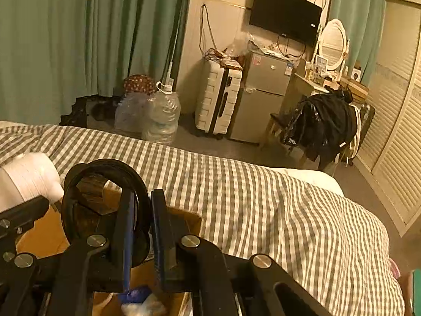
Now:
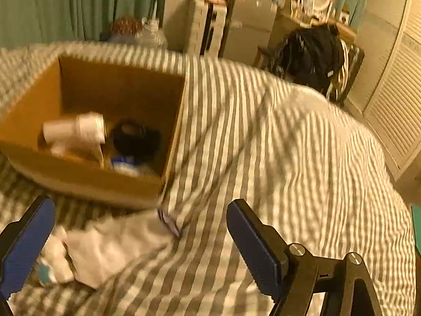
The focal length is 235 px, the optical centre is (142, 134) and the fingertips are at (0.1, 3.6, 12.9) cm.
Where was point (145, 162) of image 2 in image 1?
[153, 293]
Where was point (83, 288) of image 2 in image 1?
out of view
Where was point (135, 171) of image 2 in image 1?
[142, 308]
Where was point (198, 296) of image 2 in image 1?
out of view
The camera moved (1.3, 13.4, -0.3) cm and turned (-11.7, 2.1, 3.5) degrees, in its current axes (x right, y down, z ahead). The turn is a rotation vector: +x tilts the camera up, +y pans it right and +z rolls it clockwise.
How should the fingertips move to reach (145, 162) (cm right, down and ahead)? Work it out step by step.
Match in image 1: (153, 293)
Lens distortion: too large to triangulate
Depth by eye ≈ 34.0 cm
Right of the camera = (x − centre x) × depth ÷ focal length = (145 − 142) × 34.0 ÷ 235 = 0.4 cm
Down from the camera = (y − centre y) × depth ÷ focal length = (162 − 134) × 34.0 ÷ 235 = 4.1 cm
Offset = (right, down, depth) − fingertips = (0.4, 4.1, 34.0) − (0.1, 3.6, 12.9) = (0.3, 0.5, 21.1) cm
Between the fingers? no
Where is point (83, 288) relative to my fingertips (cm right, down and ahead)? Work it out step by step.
Match in image 1: out of view, so can't triangulate
Depth by eye ≈ 22.4 cm
Right of the camera ≈ -6.9 cm
Down from the camera ≈ 17.8 cm
Offset = (right, down, depth) − fingertips = (-6.9, 17.8, 22.4) − (0.1, 3.6, 12.9) = (-7.0, 14.2, 9.5) cm
Between the fingers? no
